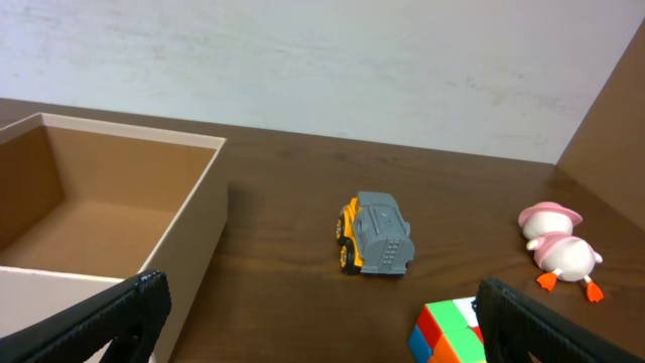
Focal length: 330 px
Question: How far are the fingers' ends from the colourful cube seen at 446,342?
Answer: Approx. 17.8 centimeters

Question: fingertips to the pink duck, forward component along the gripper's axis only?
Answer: Approx. 21.0 centimeters

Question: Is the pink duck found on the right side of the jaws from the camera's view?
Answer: Yes

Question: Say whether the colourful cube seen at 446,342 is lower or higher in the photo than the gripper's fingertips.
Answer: Lower

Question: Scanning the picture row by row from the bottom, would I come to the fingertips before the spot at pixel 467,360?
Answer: No

